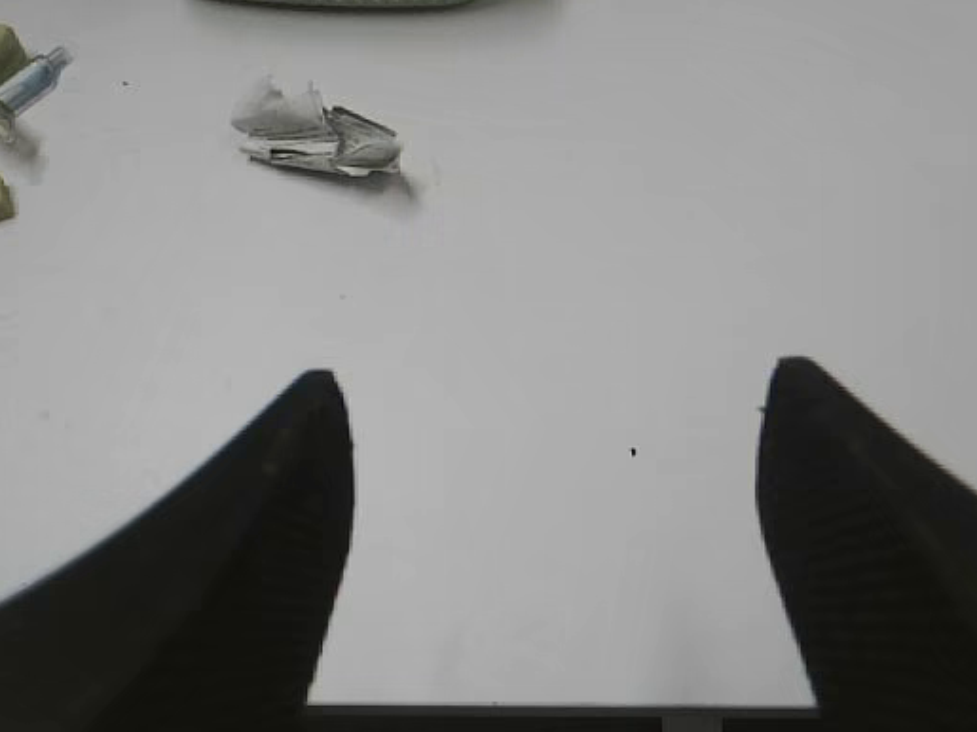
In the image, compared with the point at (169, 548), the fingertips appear higher.
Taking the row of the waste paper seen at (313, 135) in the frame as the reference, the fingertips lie below it.
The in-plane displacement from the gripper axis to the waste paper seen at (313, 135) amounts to 11.0 cm left and 6.3 cm down.
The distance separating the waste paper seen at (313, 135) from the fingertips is 34.9 cm.
